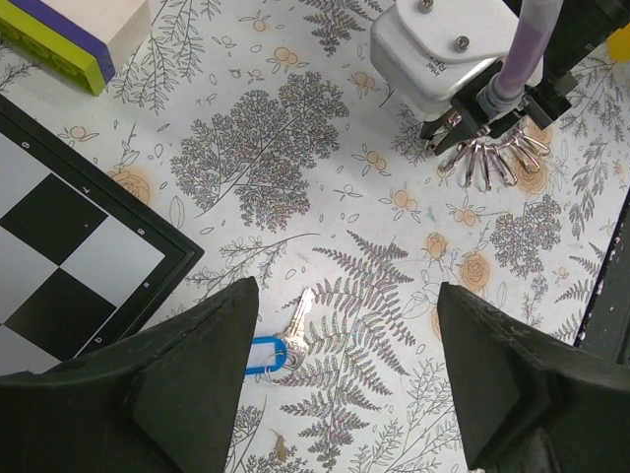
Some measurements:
I wonder if the blue key at pixel (273,349) is further away from the camera than the checkerboard at pixel (24,247). -> Yes
Could you figure out which of the spot at pixel (205,367) and the spot at pixel (221,103) is farther away? -> I'd go with the spot at pixel (221,103).
Work out which of the spot at pixel (557,176) and the spot at pixel (328,196) is closer to the camera. -> Looks like the spot at pixel (328,196).
Range to the spot at pixel (47,253) (metres)? -> 0.228m.
Give me the range from the camera to the spot at pixel (236,192). Give it in metres. -> The depth is 0.278m.
How far is the spot at pixel (274,88) from where the picture was taken (metres)? -> Looks like 0.295m.
